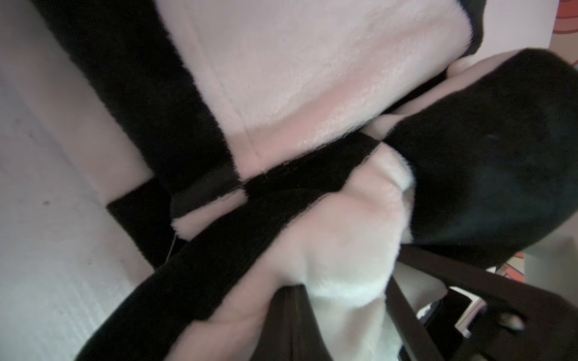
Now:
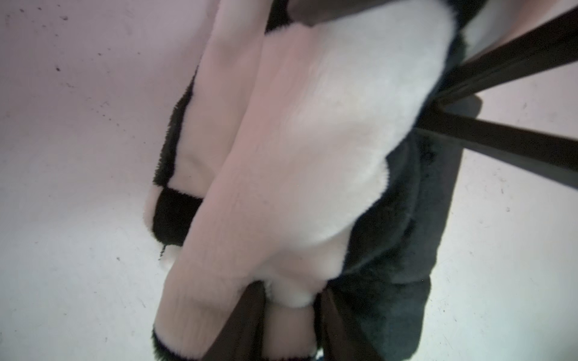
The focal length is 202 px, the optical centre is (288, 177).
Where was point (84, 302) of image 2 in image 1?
out of view
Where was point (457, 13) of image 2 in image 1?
moved
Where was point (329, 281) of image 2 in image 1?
moved
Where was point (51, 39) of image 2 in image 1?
out of view
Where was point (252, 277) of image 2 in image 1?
moved
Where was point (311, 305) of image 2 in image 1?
moved
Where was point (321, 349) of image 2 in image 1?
moved
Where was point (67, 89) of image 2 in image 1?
out of view
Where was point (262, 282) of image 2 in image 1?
moved
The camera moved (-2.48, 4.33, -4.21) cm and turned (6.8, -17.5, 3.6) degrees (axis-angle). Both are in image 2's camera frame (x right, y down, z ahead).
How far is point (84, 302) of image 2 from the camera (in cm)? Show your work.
Match in image 1: out of view, so can't triangulate
Depth ≈ 14.1 cm
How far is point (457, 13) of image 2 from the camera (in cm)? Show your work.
Match in image 1: it moved, so can't triangulate
Depth ≈ 5.6 cm
